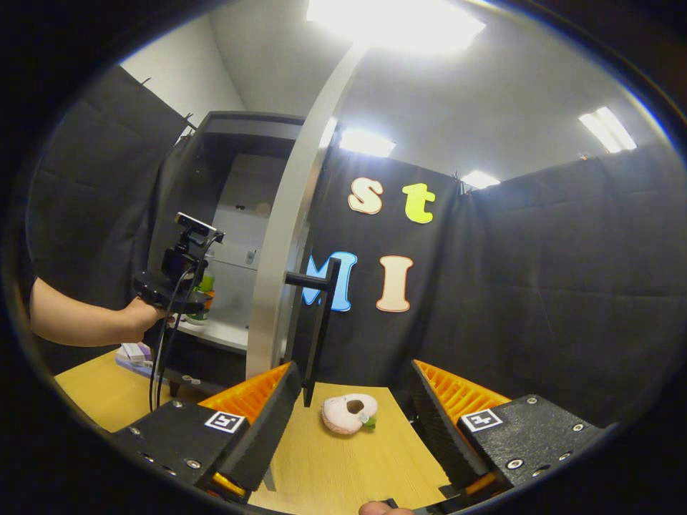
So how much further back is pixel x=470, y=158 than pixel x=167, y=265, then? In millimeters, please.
1910 millimeters
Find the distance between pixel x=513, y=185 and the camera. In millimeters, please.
814 millimeters
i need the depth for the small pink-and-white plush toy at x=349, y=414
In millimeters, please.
471 millimeters
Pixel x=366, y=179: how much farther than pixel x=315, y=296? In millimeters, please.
311 millimeters
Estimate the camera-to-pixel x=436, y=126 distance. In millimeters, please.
1910 millimeters
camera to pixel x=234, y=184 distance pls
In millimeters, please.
712 millimeters
